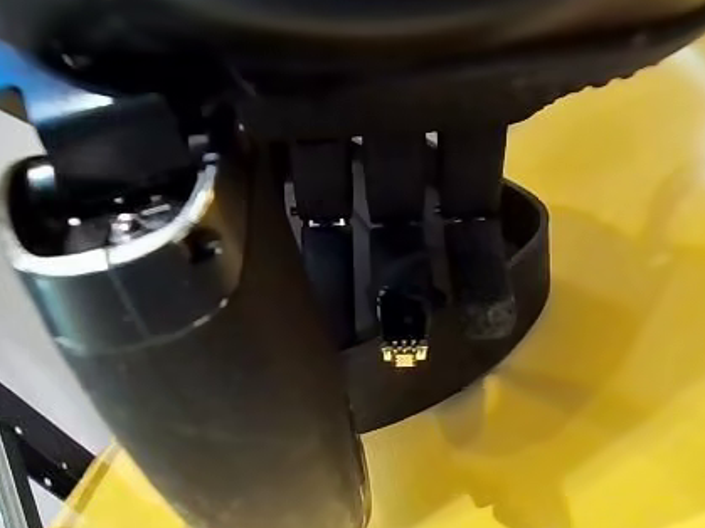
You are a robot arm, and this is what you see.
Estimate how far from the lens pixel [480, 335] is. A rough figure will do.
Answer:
5 in
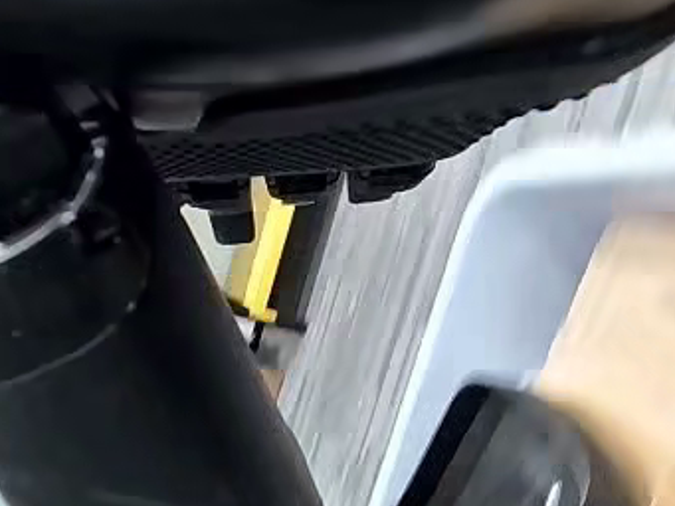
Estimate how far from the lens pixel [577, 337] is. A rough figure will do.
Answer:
18 in
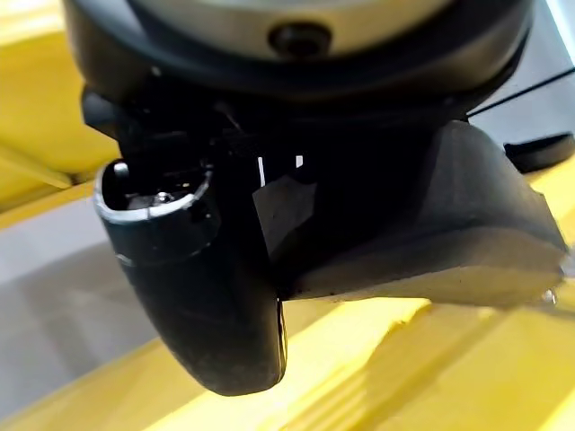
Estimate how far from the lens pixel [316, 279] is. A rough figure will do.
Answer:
3 in
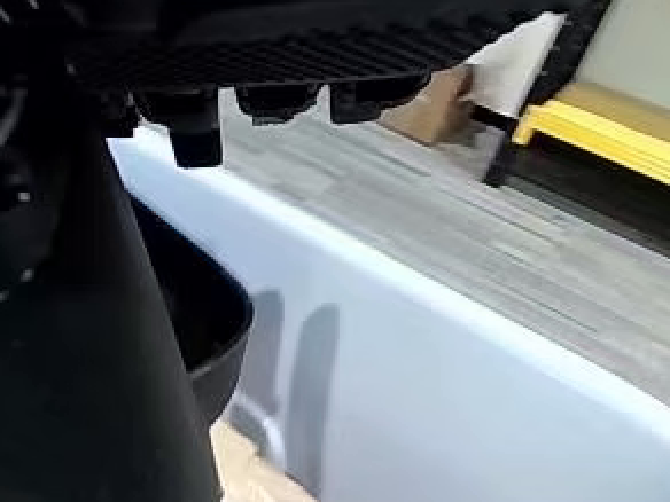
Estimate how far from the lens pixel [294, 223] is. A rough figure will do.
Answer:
10 in
